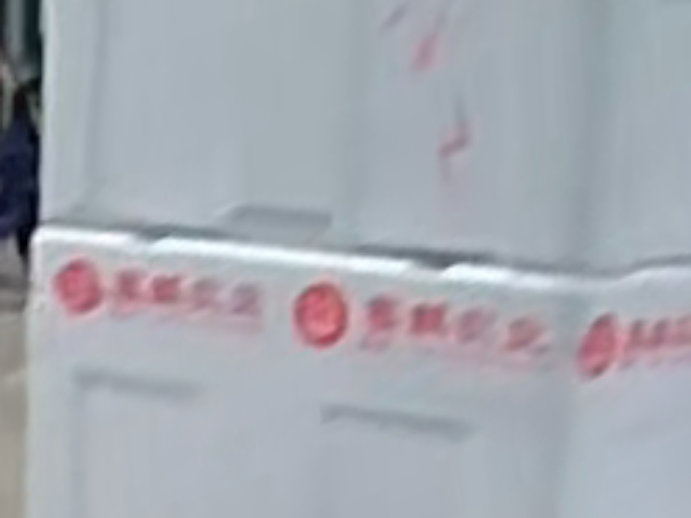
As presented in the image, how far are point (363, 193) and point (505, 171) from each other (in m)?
0.10

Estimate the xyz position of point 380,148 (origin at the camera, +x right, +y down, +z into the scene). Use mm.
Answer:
(21, -67, 1334)

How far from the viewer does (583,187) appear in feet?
4.16

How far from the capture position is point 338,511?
1347 millimetres

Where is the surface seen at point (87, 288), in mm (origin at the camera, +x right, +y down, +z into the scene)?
(-174, 20, 1465)

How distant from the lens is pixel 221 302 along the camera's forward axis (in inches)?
55.00

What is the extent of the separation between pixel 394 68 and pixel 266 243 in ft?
0.47

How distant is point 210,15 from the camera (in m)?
1.41

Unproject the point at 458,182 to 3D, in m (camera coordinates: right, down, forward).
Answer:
(0.068, -0.046, 1.307)

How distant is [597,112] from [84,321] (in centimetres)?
40.0

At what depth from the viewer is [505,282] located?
128.8 cm

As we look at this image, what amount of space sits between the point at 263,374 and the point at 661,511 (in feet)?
0.89

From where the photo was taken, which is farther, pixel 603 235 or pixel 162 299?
pixel 162 299

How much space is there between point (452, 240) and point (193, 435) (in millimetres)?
232

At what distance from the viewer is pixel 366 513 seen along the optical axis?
4.381ft

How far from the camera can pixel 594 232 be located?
49.90 inches

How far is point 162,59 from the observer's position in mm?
1429

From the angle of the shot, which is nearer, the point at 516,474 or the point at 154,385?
the point at 516,474

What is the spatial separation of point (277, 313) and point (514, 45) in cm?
22.8

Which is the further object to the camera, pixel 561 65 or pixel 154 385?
pixel 154 385

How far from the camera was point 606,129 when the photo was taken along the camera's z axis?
49.89 inches
